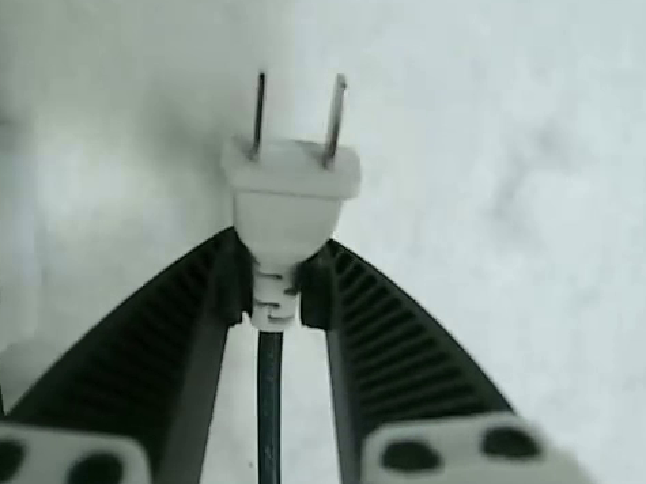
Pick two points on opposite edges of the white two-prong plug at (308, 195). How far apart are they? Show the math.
Real size ≈ 2.4 cm
Edge pixels: (234, 209), (358, 186)
Size in the image = √((358 - 234)² + (209 - 186)²) = 126 px
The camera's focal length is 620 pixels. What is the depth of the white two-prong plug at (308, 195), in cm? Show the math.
Depth = focal length × real size / size in the image = 620 × 2.4 / 126 = 11.8 cm
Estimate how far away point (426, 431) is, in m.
0.077
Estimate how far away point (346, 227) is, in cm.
15.1
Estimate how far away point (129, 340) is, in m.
0.097
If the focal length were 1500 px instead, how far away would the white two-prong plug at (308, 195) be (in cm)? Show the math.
Depth = focal length × real size / size in the image = 1500 × 2.4 / 126 = 28.6 cm
